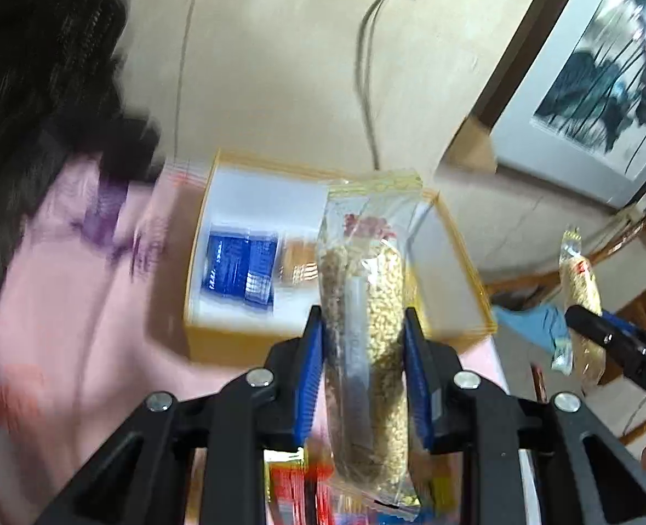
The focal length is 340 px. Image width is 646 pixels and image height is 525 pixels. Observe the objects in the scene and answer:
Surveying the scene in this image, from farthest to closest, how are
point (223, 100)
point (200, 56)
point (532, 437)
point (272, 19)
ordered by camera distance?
1. point (223, 100)
2. point (200, 56)
3. point (272, 19)
4. point (532, 437)

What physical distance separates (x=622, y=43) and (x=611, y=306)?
849 millimetres

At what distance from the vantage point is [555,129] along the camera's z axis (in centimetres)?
48.4

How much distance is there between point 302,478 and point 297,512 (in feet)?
0.12

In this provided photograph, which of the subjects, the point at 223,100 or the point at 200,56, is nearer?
the point at 200,56

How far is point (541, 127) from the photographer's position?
19.00 inches

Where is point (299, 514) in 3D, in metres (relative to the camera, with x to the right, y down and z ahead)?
(-0.029, 0.236, 0.249)

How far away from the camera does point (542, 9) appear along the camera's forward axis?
31.2 centimetres

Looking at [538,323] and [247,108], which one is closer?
[247,108]

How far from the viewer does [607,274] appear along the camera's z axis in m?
0.82

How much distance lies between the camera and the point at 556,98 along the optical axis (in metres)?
0.43

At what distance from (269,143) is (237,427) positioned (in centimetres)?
52.5

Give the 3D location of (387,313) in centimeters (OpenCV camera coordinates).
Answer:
(1.9, 1.6, 10.0)

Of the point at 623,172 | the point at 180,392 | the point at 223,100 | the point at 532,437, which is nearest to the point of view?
the point at 532,437

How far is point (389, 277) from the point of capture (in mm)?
100

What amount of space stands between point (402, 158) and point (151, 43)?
1.535 feet

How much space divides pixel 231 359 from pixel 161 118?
15.63 inches

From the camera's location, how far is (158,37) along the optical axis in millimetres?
360

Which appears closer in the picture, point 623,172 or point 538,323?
point 623,172

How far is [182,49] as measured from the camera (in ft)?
1.25

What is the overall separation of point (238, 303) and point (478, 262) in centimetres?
70.4

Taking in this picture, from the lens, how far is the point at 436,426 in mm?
66

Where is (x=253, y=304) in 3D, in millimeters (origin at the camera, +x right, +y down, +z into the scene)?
(-85, 52, 404)
